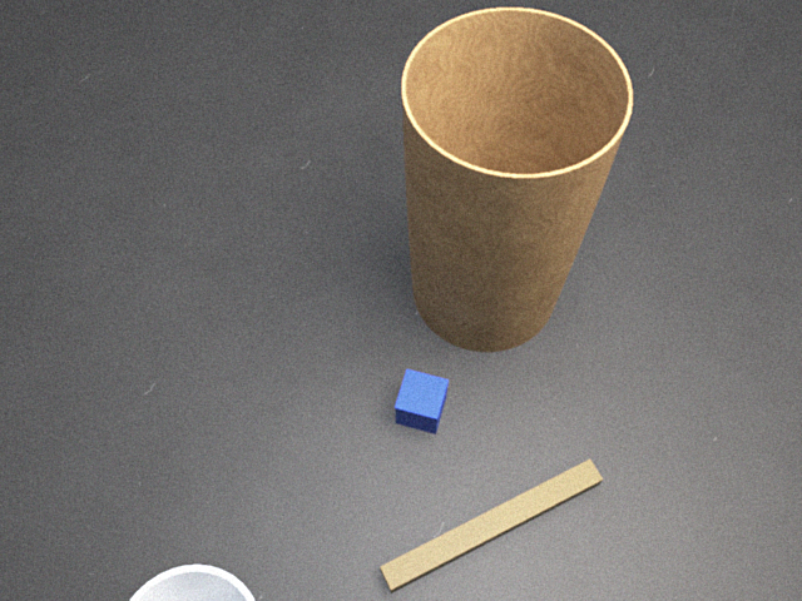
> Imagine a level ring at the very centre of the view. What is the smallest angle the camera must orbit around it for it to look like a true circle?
Around 30°
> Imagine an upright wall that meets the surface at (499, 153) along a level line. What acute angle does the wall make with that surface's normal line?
Around 88°
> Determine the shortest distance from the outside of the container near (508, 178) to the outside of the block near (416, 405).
Around 0.04 m
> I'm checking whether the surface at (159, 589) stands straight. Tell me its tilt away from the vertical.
Around 8°
